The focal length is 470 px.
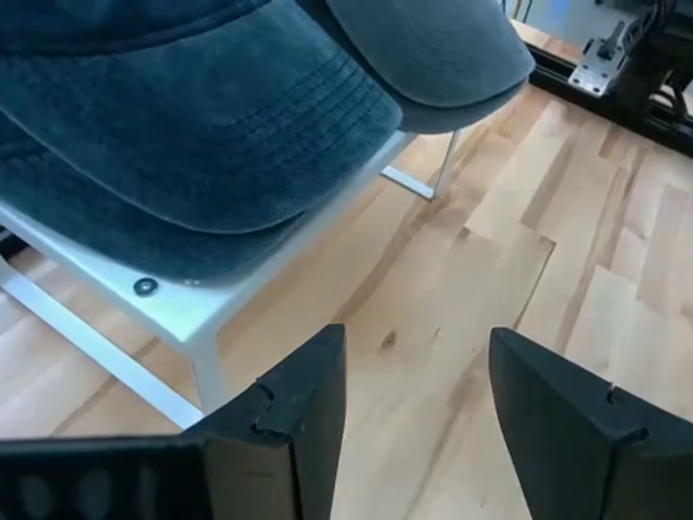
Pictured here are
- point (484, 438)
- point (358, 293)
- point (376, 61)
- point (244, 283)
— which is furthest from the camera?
point (358, 293)

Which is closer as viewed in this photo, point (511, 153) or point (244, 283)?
point (244, 283)

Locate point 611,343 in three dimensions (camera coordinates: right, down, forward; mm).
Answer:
(234, 73, 395)

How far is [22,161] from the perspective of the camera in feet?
0.63

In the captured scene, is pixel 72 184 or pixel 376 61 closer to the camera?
pixel 72 184

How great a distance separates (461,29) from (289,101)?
14.2cm

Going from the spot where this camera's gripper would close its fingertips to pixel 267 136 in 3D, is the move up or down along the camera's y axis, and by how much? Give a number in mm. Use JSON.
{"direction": "up", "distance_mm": 68}

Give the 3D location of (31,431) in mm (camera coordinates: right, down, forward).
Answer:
(-198, 108, 306)

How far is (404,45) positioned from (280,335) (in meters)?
0.22

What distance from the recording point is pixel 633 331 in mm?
405

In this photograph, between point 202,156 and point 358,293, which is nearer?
point 202,156

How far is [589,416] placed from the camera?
0.06m

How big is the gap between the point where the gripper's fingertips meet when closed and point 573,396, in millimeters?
43

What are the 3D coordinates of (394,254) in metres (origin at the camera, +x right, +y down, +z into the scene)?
(0.045, -0.005, 0.428)

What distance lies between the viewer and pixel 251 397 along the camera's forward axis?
0.235 ft

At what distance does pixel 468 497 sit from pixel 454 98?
0.26 meters

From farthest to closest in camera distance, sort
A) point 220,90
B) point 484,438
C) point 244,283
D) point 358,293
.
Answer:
point 358,293
point 484,438
point 244,283
point 220,90

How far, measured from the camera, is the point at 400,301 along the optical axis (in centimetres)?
39.8

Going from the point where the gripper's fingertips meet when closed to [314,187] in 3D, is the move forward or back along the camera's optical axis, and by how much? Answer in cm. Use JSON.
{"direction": "forward", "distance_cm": 8.1}

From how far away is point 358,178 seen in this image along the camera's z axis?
252 millimetres

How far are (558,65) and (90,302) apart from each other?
0.68 meters

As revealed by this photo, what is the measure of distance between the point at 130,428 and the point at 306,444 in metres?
0.29

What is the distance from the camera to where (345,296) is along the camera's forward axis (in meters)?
0.39

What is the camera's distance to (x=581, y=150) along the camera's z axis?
1.868ft

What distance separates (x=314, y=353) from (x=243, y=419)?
0.089ft

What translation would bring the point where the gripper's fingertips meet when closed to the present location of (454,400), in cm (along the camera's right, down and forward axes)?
(6.3, 8.6, 23.8)

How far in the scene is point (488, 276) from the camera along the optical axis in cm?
42.4
